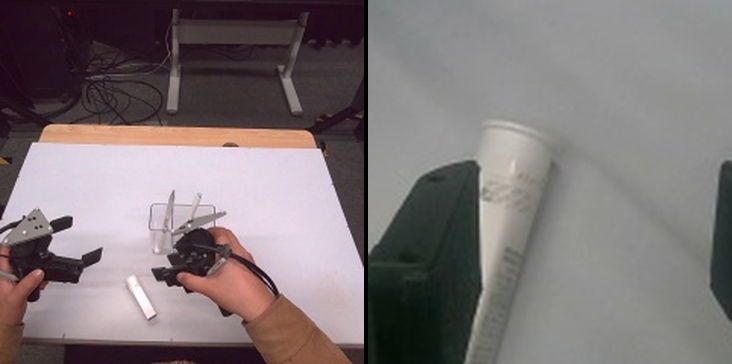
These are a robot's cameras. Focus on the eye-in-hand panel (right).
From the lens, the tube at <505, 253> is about 17.3 cm away.
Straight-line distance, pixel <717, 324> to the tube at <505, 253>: 6.3 cm.
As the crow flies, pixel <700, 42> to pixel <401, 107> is 11.2 cm.
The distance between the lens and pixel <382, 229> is 20.9 cm.
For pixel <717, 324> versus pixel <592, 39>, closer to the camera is pixel <717, 324>.
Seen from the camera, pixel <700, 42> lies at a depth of 19.8 cm.
